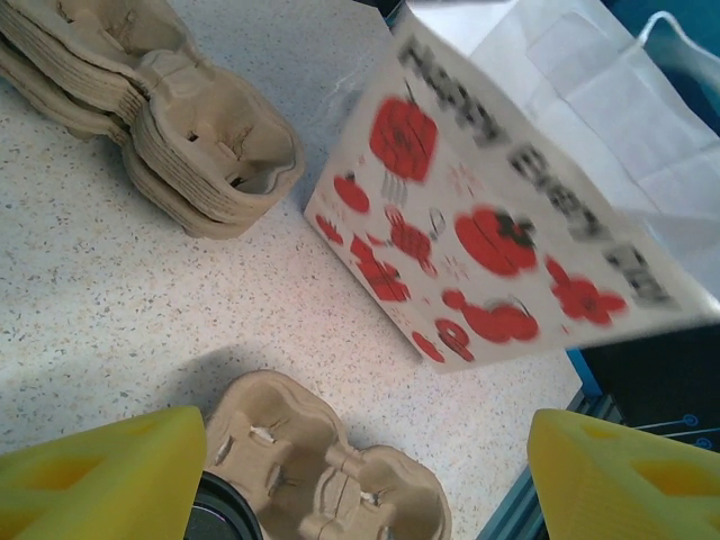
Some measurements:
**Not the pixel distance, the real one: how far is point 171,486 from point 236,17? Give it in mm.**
Around 548 millimeters.

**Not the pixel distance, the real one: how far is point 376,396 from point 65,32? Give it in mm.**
Around 350 millimeters.

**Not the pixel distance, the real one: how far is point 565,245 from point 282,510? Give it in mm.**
Around 250 millimeters.

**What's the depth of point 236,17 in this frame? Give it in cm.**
Around 50.2 centimeters.

